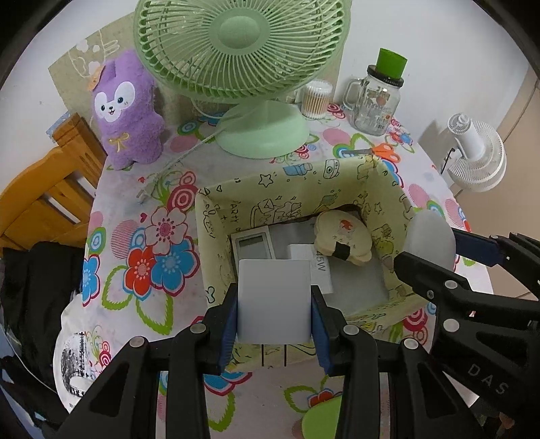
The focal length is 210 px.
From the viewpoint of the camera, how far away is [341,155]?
0.332 meters

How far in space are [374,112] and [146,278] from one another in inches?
18.63

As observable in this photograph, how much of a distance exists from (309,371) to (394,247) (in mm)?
169

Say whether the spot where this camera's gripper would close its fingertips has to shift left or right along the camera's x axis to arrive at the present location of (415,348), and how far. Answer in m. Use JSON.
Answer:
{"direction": "right", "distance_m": 0.057}

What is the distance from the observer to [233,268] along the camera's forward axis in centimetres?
22.3

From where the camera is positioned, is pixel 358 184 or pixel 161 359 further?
pixel 358 184

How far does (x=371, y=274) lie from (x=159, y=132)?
1.343ft

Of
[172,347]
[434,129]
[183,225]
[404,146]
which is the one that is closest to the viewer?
[172,347]

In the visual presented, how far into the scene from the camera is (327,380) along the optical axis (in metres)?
0.190

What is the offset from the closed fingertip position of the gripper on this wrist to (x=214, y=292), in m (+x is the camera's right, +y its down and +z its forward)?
(-0.040, 0.006, 0.009)

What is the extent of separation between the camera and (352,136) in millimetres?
358

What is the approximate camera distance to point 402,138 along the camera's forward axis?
371 millimetres

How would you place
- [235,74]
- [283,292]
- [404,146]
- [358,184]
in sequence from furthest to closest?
[404,146], [358,184], [235,74], [283,292]

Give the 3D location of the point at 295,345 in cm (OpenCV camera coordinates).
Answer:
(1.6, 7.6, 12.9)

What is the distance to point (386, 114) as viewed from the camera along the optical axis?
1.003ft

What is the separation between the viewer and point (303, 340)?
98 mm

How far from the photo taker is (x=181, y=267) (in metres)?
0.245

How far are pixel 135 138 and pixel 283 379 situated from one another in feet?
1.368

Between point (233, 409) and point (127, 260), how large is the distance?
0.802 ft

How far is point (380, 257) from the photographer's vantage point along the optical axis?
229mm

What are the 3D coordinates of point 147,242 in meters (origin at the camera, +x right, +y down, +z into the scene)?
(-0.178, 0.010, 0.259)

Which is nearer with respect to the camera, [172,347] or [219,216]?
[172,347]

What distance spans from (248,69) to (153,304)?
0.953ft

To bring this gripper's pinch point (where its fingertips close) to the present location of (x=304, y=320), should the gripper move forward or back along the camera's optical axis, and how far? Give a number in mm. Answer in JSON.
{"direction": "back", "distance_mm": 30}

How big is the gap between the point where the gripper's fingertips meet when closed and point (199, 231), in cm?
7.6

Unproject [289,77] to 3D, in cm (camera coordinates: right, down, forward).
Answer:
(1.8, -17.2, 17.6)

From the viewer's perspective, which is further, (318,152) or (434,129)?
(434,129)
